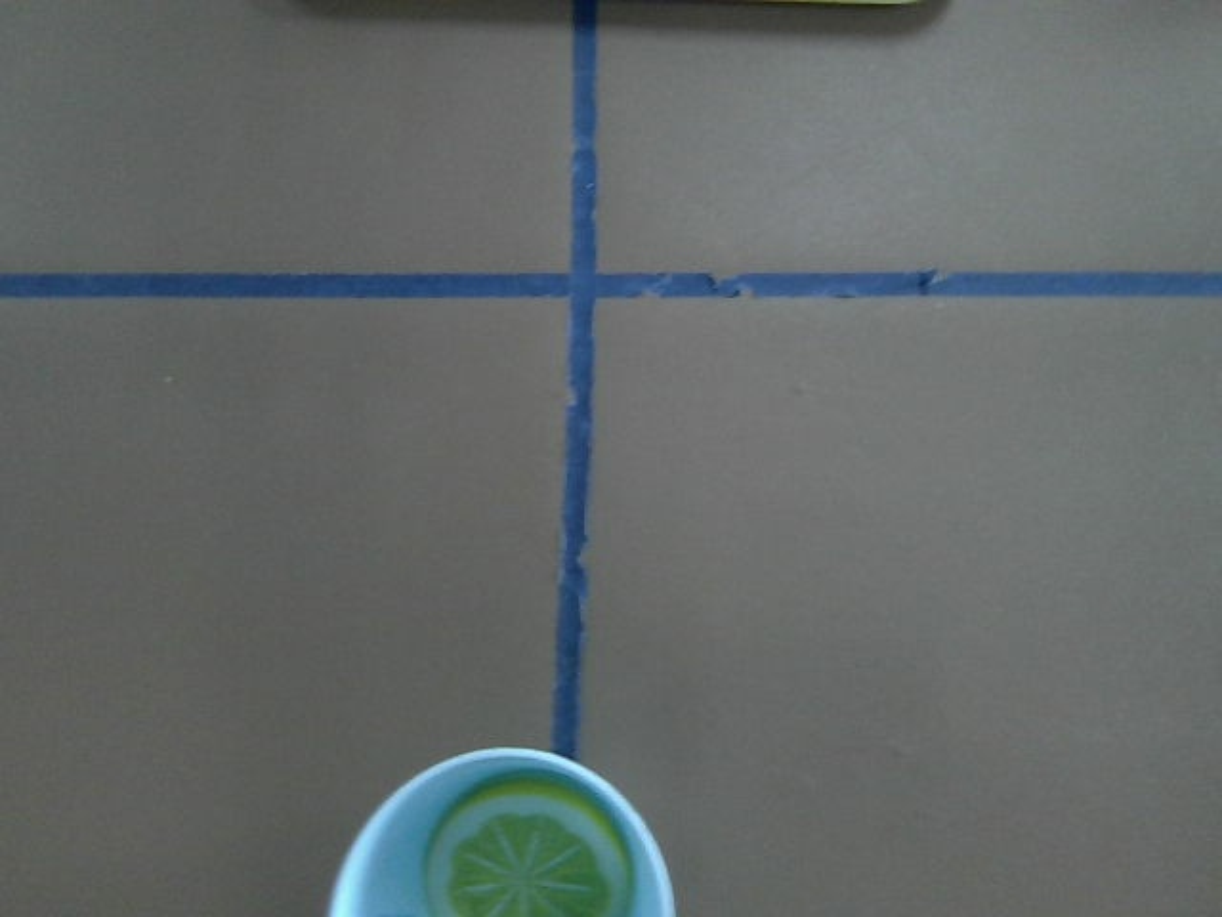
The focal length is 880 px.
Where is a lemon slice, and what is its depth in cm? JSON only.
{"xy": [524, 849], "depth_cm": 27.1}
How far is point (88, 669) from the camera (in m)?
0.295
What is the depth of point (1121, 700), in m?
0.289
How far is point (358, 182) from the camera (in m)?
0.344
